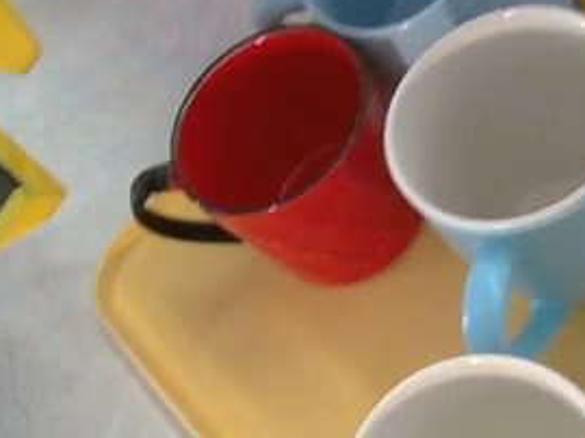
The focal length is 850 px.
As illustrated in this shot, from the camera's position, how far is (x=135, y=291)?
1.477ft

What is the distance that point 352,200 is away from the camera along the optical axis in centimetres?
33.4

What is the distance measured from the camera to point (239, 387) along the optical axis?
1.295ft

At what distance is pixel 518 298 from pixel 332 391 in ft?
0.297

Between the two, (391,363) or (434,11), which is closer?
(434,11)

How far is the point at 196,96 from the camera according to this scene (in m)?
0.369

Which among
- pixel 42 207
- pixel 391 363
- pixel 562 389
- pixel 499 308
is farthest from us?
pixel 391 363

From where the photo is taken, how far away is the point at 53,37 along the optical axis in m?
0.593

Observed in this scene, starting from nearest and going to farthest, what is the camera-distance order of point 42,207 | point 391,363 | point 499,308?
point 499,308
point 42,207
point 391,363

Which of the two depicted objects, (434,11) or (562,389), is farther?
(434,11)

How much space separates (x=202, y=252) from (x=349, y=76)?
0.134m

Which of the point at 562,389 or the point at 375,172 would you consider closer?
the point at 562,389

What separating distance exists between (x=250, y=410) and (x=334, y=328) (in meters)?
0.053

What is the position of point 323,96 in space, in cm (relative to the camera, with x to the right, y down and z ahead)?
(1.5, -5.5, 38.8)

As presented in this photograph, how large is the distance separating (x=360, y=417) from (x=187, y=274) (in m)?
0.128

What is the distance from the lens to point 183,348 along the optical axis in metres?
0.420

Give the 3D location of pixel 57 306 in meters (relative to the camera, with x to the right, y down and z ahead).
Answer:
(-0.128, 0.049, 0.477)

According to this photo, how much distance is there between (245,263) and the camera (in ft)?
1.394

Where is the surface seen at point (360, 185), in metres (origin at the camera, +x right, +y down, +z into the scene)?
(0.027, -0.013, 0.333)

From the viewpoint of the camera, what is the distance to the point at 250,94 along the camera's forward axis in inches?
15.08

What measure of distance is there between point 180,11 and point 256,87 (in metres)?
0.183

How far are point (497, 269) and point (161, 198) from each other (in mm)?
243

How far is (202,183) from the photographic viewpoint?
36.4 centimetres
